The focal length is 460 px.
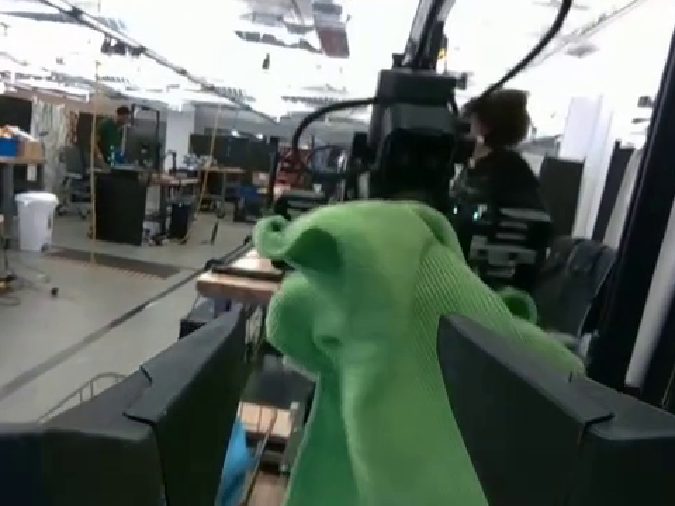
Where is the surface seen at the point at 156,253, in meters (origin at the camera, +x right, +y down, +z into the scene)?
(-2.164, 0.008, 5.303)

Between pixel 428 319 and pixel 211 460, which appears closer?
pixel 211 460

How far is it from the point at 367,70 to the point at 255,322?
12.673 ft

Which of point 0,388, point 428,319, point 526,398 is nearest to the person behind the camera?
point 526,398

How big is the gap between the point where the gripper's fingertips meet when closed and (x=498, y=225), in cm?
23.0

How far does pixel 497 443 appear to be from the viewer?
0.082 metres

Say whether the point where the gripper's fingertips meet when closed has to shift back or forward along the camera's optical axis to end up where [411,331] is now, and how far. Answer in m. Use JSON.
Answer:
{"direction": "forward", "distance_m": 0.099}

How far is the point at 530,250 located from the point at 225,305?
65.14 inches

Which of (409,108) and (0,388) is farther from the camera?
(0,388)

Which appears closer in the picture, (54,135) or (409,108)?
(409,108)

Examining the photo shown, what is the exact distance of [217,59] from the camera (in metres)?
5.314

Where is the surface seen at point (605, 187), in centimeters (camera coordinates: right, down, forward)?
(209.7, -51.3, 371.3)

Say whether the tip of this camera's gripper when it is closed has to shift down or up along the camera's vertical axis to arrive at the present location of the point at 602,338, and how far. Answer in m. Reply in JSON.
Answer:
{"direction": "down", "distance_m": 0.093}

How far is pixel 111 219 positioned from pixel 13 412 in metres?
3.710

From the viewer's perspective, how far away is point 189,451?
0.223 feet

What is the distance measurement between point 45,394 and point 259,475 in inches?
86.10

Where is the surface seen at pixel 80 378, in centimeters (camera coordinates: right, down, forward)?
(-146.4, 71.8, 247.9)

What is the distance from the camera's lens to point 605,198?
12.225 ft

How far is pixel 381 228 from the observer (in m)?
0.217

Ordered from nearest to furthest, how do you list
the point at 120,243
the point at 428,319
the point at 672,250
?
the point at 428,319 → the point at 672,250 → the point at 120,243

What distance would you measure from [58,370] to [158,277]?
2.018m

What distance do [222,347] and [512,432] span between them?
5.2cm

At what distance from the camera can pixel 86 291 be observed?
3819 mm

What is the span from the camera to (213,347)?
81 millimetres

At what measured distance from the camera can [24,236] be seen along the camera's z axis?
15.176 feet

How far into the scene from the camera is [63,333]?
298.8 centimetres

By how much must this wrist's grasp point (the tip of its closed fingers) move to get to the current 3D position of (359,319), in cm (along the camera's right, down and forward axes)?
(0.8, 1.1, 10.3)
